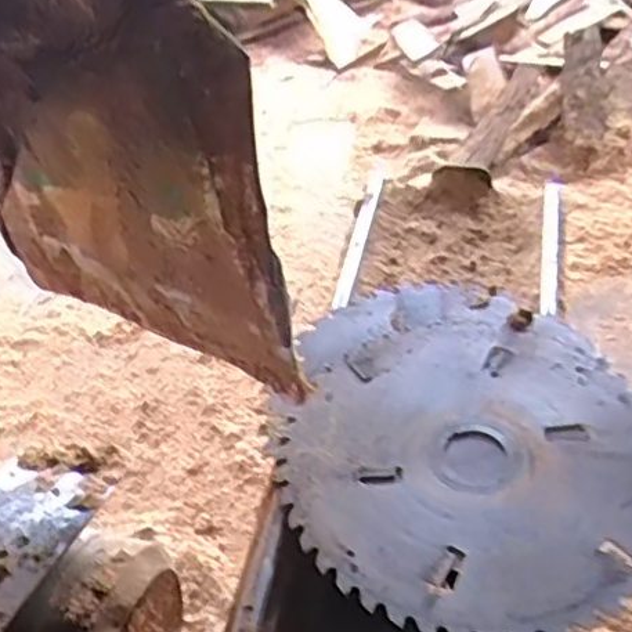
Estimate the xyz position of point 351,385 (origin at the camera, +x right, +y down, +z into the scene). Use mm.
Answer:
(45, 88, 979)

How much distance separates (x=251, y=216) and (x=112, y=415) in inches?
54.34

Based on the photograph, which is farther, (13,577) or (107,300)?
(107,300)

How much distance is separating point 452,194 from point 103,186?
64.4 centimetres

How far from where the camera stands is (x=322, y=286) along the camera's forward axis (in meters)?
2.439

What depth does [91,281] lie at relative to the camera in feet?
3.328

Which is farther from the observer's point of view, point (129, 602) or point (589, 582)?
point (129, 602)

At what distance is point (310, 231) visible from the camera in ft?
8.835

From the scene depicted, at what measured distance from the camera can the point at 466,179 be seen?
1.365m

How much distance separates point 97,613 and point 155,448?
105.8 cm

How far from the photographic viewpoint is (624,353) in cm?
206.4

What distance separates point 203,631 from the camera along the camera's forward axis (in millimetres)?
1520

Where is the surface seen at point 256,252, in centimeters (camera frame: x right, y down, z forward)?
(-6.1, -6.4, 79.8)

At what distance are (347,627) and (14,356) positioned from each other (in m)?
1.792

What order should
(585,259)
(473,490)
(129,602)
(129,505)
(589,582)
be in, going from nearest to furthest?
(589,582)
(473,490)
(129,602)
(129,505)
(585,259)

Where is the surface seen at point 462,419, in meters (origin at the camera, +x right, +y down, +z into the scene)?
(0.174, 0.124, 0.918)

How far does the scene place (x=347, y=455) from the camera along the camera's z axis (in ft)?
2.929

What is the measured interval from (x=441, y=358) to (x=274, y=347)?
254mm

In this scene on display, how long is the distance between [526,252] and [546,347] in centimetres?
25.6

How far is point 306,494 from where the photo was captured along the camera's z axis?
2.792 ft

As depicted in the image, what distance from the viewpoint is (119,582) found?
93.3cm

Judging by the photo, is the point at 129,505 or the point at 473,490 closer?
the point at 473,490

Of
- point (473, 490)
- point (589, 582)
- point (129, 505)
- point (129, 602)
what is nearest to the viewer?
point (589, 582)
